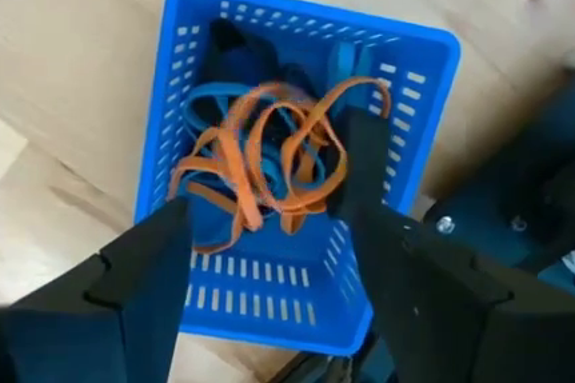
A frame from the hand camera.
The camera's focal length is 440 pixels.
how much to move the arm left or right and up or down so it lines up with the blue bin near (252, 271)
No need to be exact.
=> Move the gripper 0.00 meters left and 0.10 meters down.
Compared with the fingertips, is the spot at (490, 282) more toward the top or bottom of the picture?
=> The spot at (490, 282) is nearer the bottom of the picture than the fingertips.
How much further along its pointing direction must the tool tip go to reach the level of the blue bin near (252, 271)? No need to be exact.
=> About 0.11 meters, forward only.
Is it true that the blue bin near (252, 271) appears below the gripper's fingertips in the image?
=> Yes.
